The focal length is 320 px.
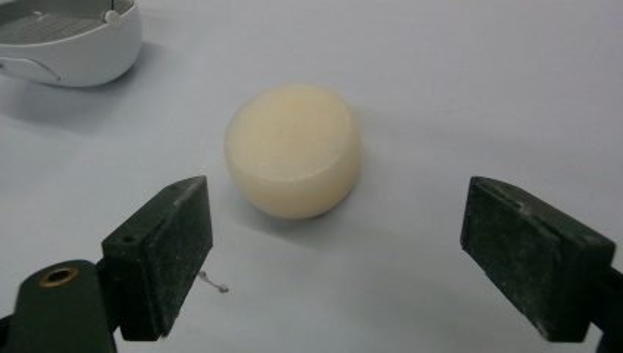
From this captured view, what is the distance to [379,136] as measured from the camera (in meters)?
0.180

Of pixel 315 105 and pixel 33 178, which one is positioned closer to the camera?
pixel 315 105

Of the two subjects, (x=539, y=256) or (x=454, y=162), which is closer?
(x=539, y=256)

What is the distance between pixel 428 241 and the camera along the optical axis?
0.148 m

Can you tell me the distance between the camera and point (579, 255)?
0.061 metres

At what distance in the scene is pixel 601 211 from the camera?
144 millimetres

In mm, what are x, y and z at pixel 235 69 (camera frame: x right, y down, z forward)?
(-54, -76, 229)

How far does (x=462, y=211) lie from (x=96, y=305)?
147 millimetres

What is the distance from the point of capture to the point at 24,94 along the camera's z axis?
259 mm

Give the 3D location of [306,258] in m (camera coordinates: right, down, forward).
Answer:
(-0.002, 0.039, 0.153)

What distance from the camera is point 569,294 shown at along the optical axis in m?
0.064

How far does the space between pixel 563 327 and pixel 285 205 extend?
10.0 cm

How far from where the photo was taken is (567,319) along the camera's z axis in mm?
65

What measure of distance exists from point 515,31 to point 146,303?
24.5cm

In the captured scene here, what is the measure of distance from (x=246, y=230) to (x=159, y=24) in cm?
21.9

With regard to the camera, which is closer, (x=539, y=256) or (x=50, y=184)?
(x=539, y=256)

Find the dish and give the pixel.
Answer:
[66, 37]

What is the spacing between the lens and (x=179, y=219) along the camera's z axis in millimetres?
77

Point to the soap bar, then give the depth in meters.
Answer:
[293,150], 0.141 meters
